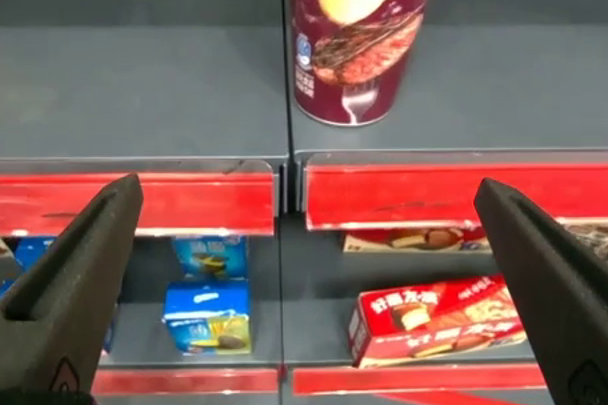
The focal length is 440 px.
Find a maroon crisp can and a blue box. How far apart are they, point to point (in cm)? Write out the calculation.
Maroon crisp can: at (358, 1), depth ≈ 21.3 cm
Blue box: at (207, 305), depth ≈ 50.0 cm
Gap across the image ≈ 24.9 cm
Depth gap = 50.0 − 21.3 = 28.7 cm
Total distance = √(gap across the image² + depth gap²) = √(24.9² + 28.7²) = 38.0 cm
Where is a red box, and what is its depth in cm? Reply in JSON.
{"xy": [418, 323], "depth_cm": 50.5}
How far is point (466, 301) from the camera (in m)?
0.52
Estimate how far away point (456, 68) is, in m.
0.30
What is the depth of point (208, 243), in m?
0.58
